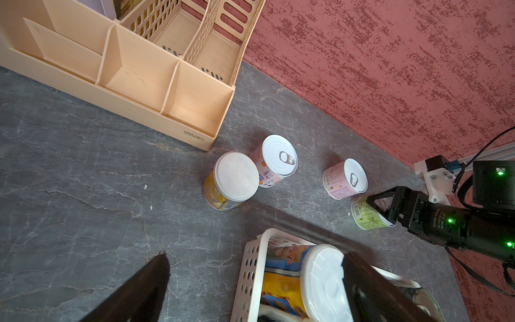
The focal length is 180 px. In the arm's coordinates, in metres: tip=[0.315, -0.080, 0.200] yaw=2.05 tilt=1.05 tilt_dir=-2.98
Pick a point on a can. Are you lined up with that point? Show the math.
Can: pixel (274, 157)
Going straight down, the gripper lands at: (187, 263)
Offset right in the picture ~ 0.107 m
Offset up in the picture ~ 0.152 m
Picture right, in the arm's axes = (cos(yaw), sin(yaw)) = (cos(2.05), sin(2.05)) = (-0.461, 0.887)
Picture up, in the arm's axes = (-sin(yaw), cos(yaw)) = (-0.887, -0.461)
Move = offset right * picture right + offset up * picture up = 0.107 * (-0.461, 0.887) + 0.152 * (-0.887, -0.461) = (-0.184, 0.025) m
Goal = tip + move = (0.315, -0.080) + (-0.184, 0.025) = (0.131, -0.055) m
Distance to move = sqrt((-0.184)**2 + 0.025**2) = 0.186 m
Lined up (within 0.02 m)? 0.186 >= 0.02, so no
